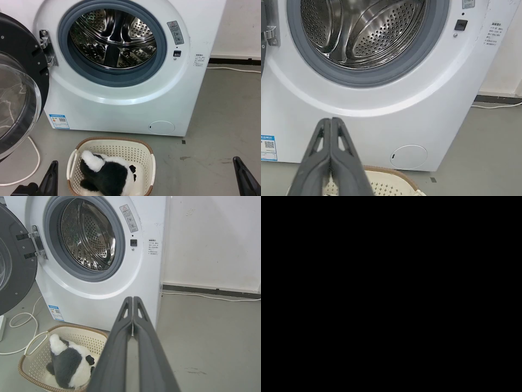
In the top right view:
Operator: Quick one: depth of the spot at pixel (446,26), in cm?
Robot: 50.4 centimetres
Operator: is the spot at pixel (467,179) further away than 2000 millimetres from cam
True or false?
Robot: false
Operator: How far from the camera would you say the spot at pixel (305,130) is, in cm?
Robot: 54.6 centimetres
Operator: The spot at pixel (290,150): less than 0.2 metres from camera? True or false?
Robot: false
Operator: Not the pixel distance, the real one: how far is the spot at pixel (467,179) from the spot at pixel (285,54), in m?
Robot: 0.712 metres
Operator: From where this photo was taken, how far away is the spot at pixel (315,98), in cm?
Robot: 52.1 centimetres
